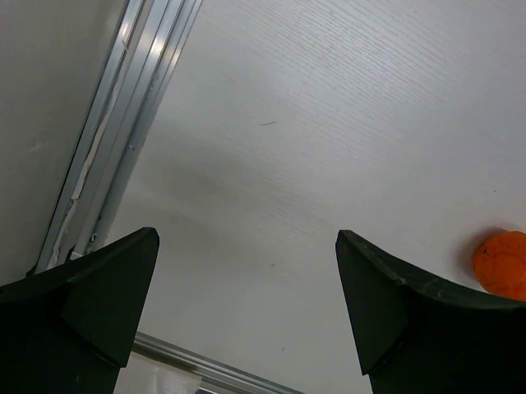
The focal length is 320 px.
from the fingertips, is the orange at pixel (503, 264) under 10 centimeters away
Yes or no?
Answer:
no
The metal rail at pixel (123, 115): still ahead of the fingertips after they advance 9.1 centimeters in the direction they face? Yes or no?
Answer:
yes
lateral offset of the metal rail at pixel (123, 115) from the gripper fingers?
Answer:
left: 11.1 centimeters
